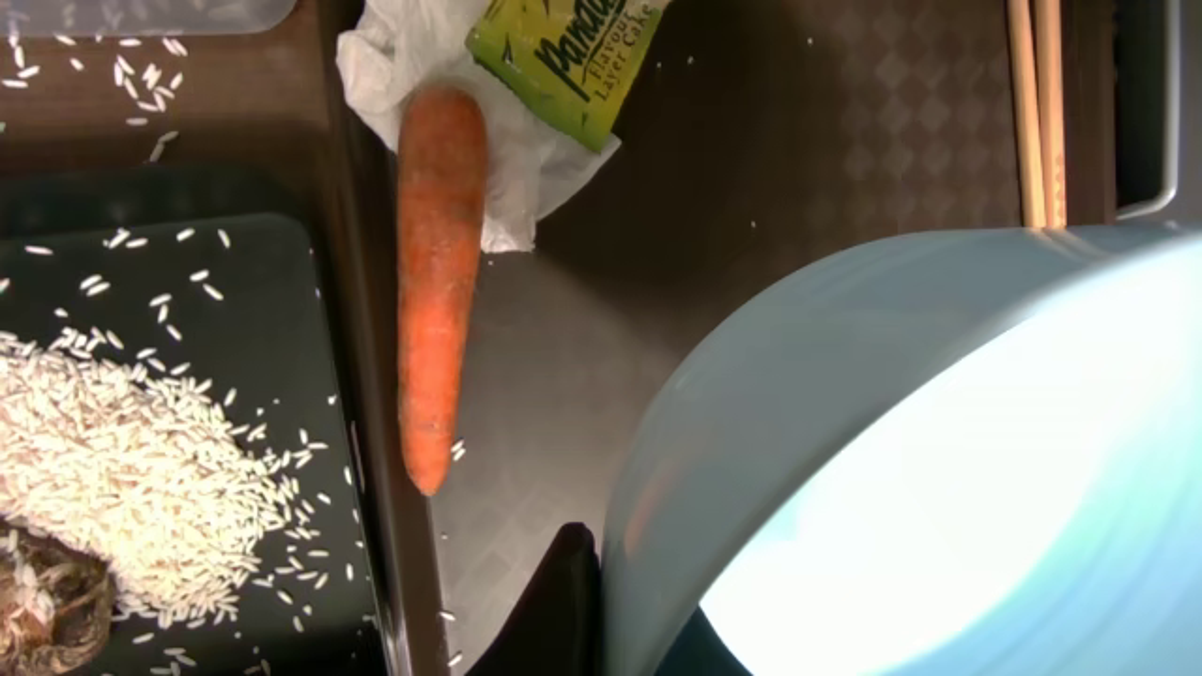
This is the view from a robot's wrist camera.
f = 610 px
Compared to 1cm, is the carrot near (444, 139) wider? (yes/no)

yes

